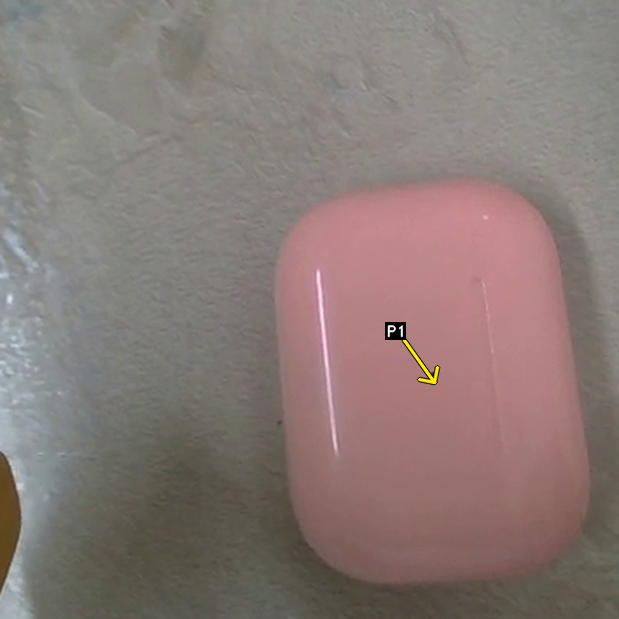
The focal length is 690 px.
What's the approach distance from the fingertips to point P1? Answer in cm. 1.0 centimeters
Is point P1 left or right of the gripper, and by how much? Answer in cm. Right by 1.5 centimeters
